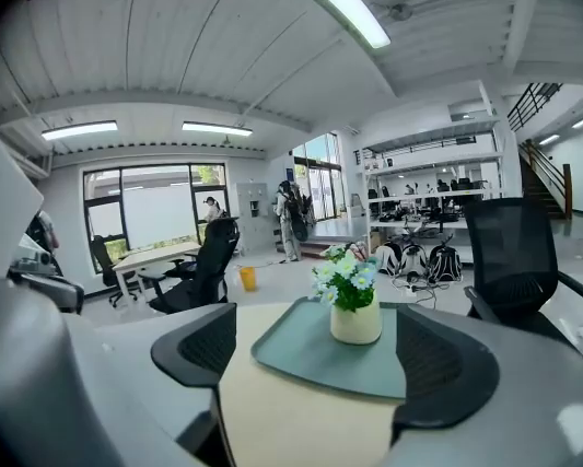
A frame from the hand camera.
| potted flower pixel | <350, 302> |
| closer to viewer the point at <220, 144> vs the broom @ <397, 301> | Can't see any broom. |
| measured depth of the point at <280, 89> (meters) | 2.01 |
